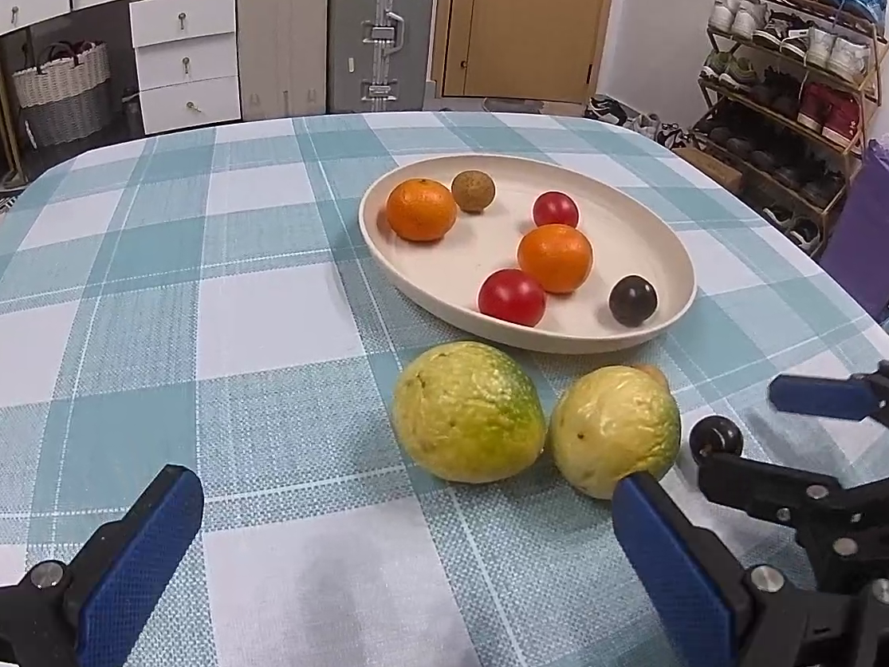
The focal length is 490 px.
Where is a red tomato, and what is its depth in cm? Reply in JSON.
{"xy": [514, 298], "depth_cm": 25.1}
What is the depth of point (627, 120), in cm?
219.1
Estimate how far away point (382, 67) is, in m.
1.693
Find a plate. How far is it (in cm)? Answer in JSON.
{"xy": [443, 276], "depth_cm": 30.8}
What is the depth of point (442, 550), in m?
0.179
